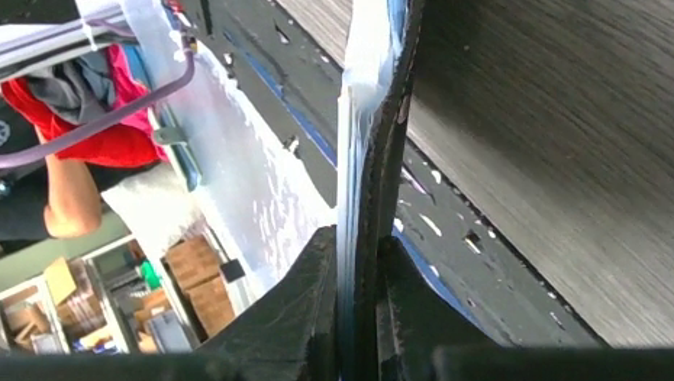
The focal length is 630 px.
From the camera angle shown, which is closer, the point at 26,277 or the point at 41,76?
the point at 41,76

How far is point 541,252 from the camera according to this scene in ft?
0.626

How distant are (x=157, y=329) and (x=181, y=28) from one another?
11.013ft

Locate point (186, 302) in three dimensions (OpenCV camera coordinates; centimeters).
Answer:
(-83.4, 62.0, 357.5)

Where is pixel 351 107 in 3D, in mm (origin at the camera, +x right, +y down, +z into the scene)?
(3, -16, 122)

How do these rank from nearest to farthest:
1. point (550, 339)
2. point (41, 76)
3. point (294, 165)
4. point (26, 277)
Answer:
1. point (550, 339)
2. point (294, 165)
3. point (41, 76)
4. point (26, 277)

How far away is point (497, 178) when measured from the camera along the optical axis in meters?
0.194

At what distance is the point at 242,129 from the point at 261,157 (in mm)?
30

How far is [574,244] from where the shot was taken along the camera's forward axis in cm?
17.3

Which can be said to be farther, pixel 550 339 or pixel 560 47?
pixel 550 339

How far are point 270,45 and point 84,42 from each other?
55.0 cm

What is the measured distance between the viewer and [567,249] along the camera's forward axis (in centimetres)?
17.7

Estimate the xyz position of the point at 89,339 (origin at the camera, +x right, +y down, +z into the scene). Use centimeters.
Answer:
(-149.1, 90.0, 390.0)

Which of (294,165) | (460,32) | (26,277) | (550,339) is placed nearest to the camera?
(460,32)

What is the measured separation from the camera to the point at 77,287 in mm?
3893

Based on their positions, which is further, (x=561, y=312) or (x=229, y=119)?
(x=229, y=119)

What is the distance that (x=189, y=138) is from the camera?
0.736 meters

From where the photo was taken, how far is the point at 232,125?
19.61 inches

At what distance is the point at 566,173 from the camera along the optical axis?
16.3cm

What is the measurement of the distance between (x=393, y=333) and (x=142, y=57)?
0.777 m

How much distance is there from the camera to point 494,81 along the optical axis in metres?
0.174

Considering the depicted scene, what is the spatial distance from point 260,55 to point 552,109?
235 millimetres

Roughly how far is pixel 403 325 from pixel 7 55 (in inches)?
32.03
